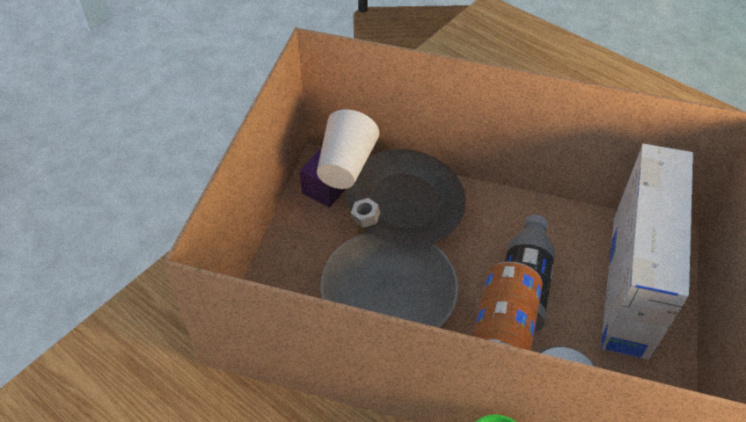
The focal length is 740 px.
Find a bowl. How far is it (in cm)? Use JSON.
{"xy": [391, 280], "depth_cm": 99.3}
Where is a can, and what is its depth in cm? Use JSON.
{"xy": [509, 305], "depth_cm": 82.3}
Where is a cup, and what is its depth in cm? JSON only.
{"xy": [346, 148], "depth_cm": 97.2}
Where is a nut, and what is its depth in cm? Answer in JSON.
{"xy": [366, 218], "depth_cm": 95.1}
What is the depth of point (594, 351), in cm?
93.4
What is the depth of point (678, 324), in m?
0.959
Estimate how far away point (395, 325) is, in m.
0.715
